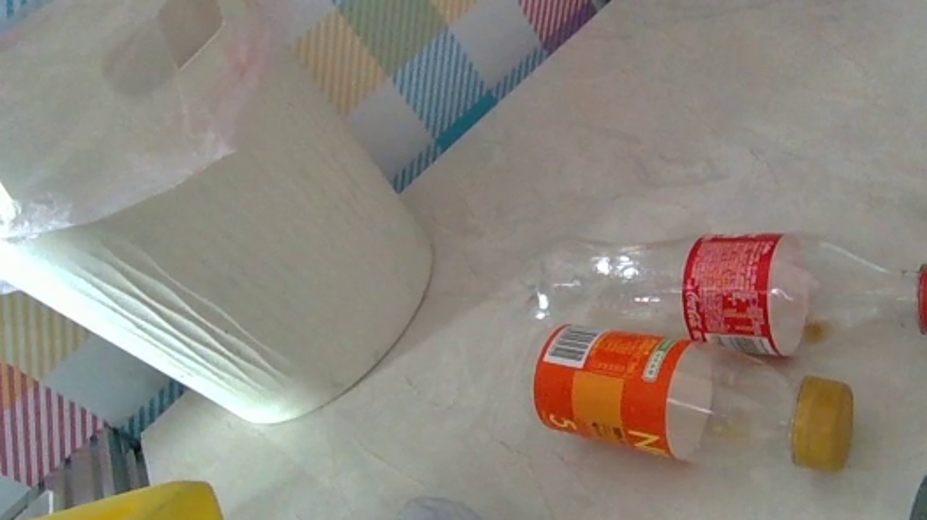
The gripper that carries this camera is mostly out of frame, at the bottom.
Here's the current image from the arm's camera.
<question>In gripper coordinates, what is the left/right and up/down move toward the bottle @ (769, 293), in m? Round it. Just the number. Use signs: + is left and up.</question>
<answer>(-0.10, -0.09)</answer>
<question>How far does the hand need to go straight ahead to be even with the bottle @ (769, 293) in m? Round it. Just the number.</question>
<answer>0.22</answer>
